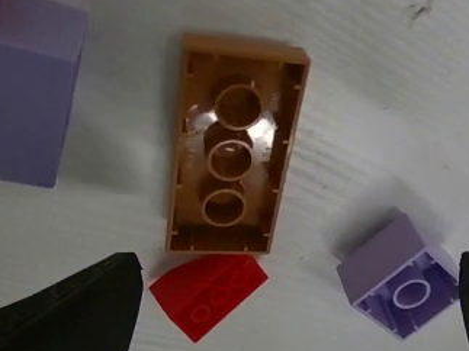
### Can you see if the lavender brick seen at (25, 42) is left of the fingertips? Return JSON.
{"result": true}

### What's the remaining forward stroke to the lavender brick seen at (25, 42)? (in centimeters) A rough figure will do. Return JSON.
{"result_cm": 1}

